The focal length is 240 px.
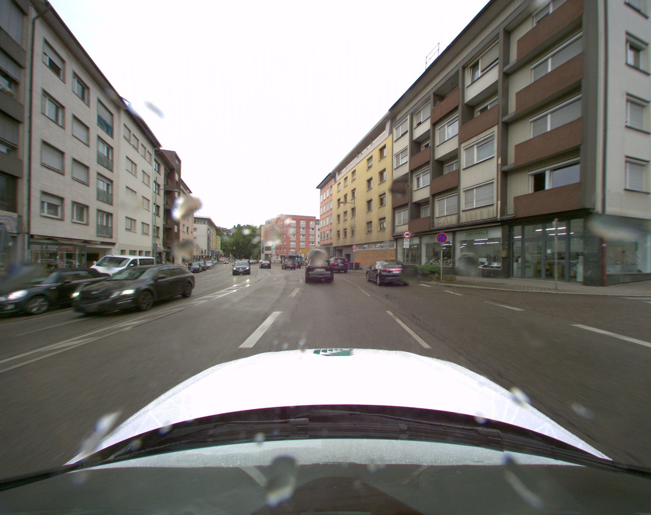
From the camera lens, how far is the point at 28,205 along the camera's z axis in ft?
43.2

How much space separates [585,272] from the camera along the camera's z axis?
11.2 metres

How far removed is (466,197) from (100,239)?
2853 cm

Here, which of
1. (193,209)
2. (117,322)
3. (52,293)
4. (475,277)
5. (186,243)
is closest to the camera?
(117,322)

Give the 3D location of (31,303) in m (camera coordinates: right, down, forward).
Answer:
(-9.34, 1.46, 7.63)

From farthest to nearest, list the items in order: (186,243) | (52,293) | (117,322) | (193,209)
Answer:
(193,209) → (186,243) → (52,293) → (117,322)

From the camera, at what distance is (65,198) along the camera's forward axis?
52.3 ft

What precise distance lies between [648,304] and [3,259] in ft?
86.7

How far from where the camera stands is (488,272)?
15.9 metres

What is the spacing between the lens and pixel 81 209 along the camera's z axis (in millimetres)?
18296

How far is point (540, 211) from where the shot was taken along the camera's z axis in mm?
12500

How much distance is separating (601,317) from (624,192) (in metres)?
10.4

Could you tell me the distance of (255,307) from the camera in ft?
25.3

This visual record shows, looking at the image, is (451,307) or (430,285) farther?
(430,285)

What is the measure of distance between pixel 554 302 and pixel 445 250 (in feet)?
80.6

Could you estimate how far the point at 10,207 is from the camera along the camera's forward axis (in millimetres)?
12329

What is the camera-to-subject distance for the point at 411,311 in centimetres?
694

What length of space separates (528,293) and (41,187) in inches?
995

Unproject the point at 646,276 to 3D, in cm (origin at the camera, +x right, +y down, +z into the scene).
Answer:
(1573, 98, 1210)

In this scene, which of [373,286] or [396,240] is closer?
[373,286]

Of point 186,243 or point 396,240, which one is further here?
point 186,243

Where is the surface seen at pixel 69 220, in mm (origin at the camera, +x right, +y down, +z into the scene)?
(-17468, -2373, 16316)

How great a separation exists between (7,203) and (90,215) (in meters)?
6.26
